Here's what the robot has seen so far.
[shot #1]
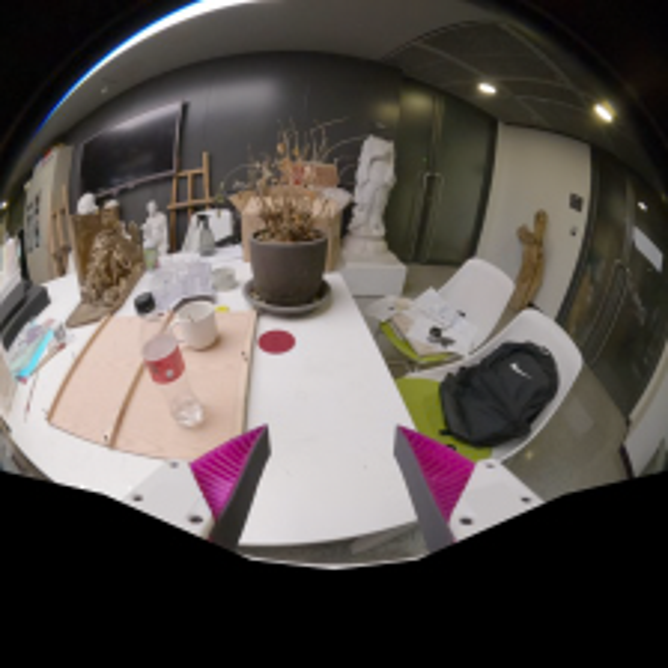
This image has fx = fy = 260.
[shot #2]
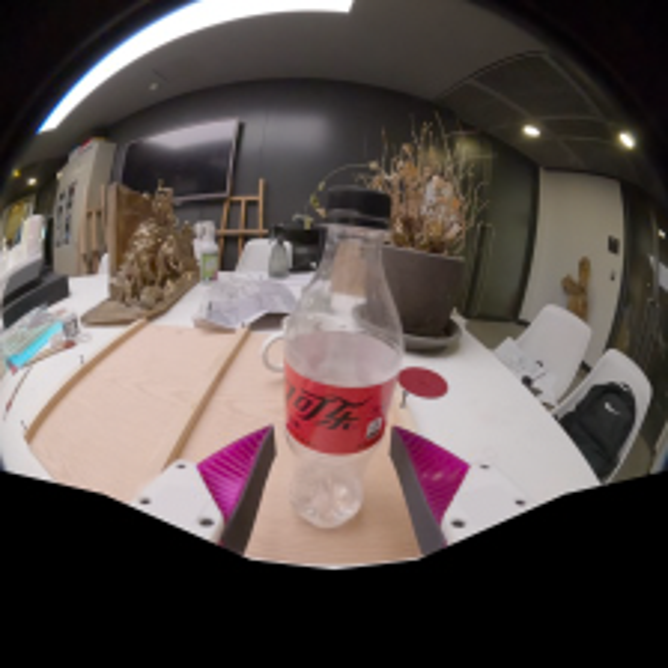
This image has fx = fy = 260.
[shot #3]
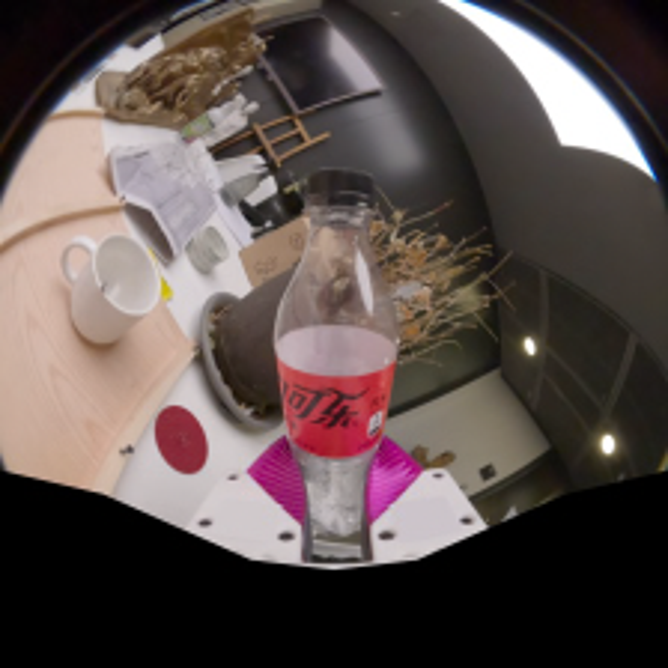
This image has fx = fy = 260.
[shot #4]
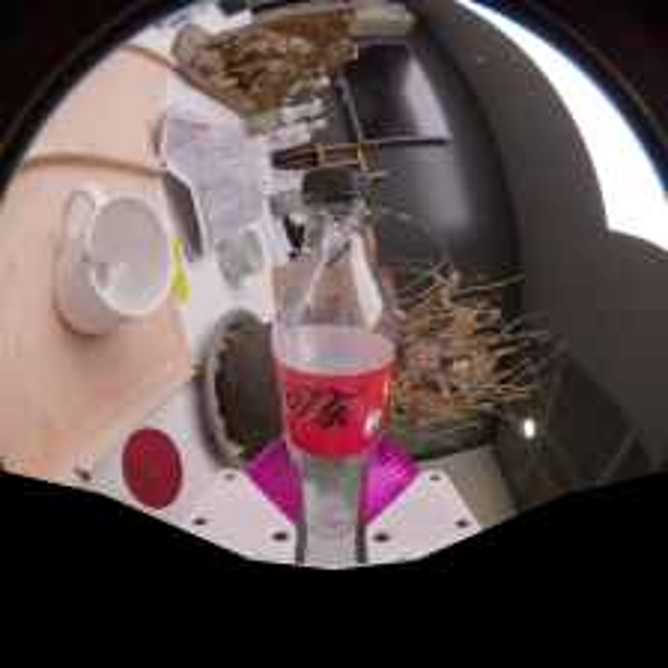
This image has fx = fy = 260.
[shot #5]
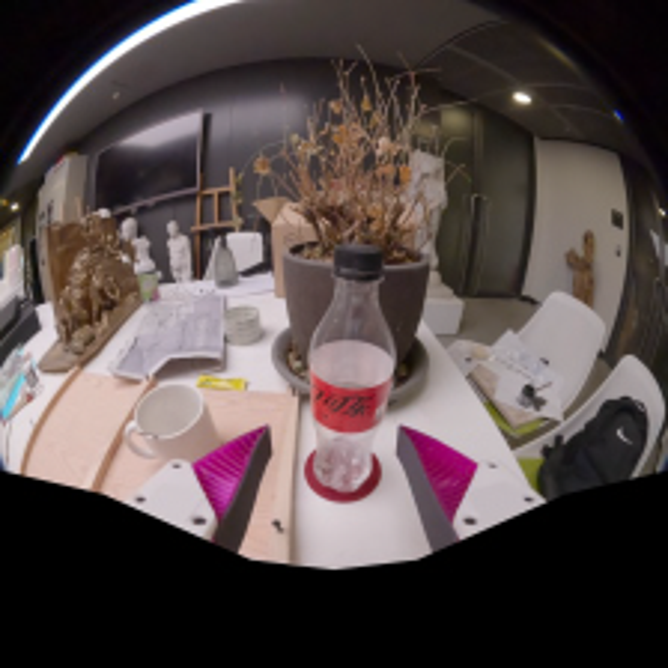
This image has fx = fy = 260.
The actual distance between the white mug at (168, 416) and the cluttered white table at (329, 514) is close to 22.5 centimeters.
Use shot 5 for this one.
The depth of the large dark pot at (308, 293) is 32.4 centimeters.
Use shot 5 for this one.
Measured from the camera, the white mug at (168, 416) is 26.5 centimeters away.
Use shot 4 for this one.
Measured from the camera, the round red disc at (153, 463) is 18.8 centimeters away.
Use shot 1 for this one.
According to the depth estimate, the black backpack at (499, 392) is 70.6 centimeters from the camera.
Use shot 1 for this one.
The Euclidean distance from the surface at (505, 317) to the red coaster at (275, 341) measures 294.2 centimeters.
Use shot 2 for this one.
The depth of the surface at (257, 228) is 229.8 centimeters.
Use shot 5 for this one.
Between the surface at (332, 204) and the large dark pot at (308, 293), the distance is 13.5 centimeters.
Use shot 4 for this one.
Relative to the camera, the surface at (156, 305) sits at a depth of 14.9 centimeters.
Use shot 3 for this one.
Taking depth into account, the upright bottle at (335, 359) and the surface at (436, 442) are 378.5 centimeters apart.
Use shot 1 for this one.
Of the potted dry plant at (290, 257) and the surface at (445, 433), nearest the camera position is the potted dry plant at (290, 257).
